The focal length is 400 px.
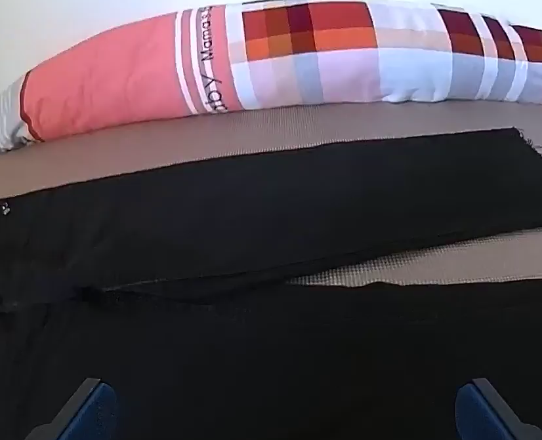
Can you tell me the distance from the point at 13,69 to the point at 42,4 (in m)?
0.141

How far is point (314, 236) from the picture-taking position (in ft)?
1.102

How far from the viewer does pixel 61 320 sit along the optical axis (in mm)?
287

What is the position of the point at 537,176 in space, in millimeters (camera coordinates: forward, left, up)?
(380, -296, 57)

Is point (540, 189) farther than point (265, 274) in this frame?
Yes

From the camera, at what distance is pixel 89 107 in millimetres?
571

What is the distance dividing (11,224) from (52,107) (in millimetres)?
246

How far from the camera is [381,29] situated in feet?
1.591

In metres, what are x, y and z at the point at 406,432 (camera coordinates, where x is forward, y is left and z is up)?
(0.192, -0.075, -0.116)

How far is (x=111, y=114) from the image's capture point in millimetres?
578

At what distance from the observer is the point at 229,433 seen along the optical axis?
206mm

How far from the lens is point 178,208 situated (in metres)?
0.392

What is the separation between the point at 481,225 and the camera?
32.4cm

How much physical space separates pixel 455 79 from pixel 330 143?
0.228 m

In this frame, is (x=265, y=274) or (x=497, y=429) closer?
(x=497, y=429)

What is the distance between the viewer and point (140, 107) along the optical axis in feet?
1.858

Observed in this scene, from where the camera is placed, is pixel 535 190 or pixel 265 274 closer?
pixel 265 274

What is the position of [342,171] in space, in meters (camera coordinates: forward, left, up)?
(0.413, -0.073, 0.051)

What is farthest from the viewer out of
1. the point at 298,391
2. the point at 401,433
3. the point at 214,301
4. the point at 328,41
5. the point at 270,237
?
the point at 328,41

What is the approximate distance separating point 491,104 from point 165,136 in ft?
1.602

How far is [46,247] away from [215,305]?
0.213 meters

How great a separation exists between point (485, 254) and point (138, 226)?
1.030ft

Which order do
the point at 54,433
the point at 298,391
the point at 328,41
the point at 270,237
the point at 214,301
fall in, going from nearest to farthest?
1. the point at 54,433
2. the point at 298,391
3. the point at 214,301
4. the point at 270,237
5. the point at 328,41
